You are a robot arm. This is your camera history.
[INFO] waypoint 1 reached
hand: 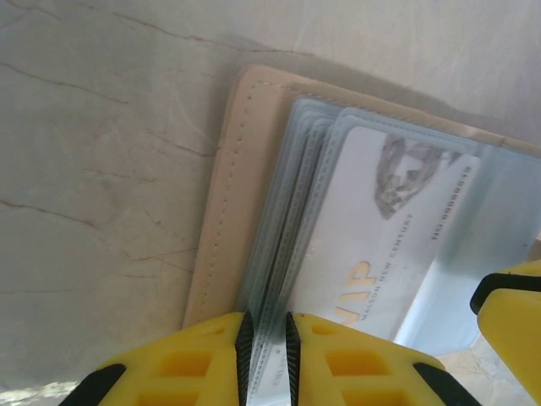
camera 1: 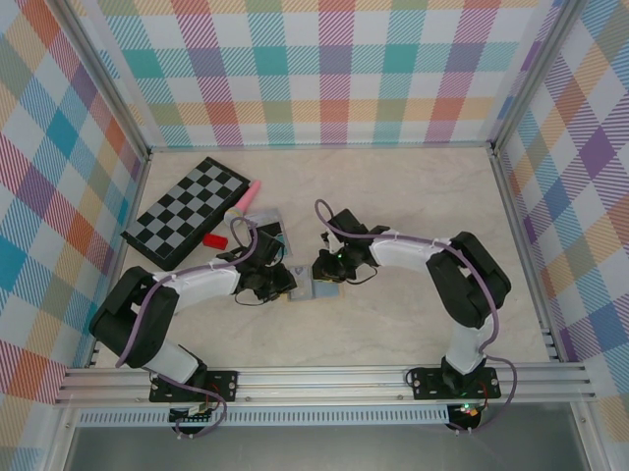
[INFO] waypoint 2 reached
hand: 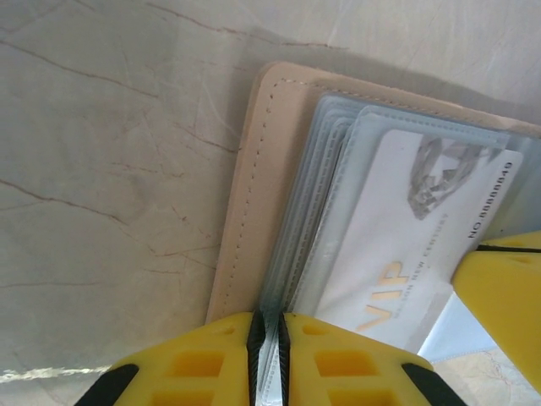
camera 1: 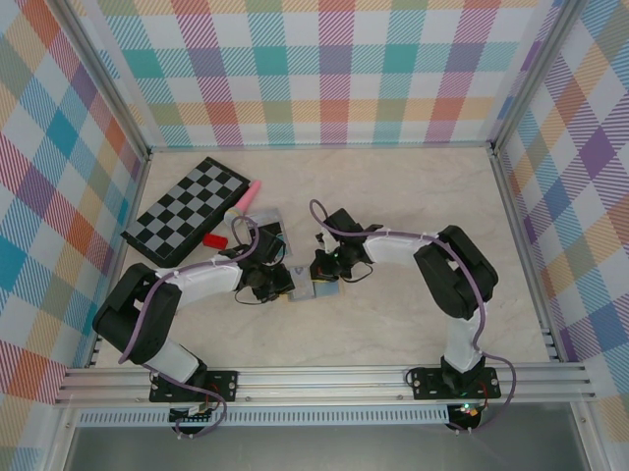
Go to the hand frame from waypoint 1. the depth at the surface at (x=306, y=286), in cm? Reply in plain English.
Looks like 9.1 centimeters.

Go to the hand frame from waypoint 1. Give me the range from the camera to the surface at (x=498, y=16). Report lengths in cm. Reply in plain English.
About 10.6 centimeters from the camera.

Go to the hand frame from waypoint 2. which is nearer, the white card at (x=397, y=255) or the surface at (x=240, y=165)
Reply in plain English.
Going with the surface at (x=240, y=165).

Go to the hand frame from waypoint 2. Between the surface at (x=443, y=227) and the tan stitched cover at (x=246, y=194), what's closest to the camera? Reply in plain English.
That's the tan stitched cover at (x=246, y=194).

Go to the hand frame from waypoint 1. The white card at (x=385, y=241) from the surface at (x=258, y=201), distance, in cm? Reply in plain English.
About 4.1 centimeters apart.

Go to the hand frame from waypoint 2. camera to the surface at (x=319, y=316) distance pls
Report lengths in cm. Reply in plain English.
The surface at (x=319, y=316) sits about 9.7 centimeters away.

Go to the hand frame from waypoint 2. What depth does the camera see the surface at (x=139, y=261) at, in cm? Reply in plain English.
Estimated at 7.6 centimeters.

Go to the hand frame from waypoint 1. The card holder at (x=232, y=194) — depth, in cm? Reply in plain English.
8.0 centimeters, roughly.

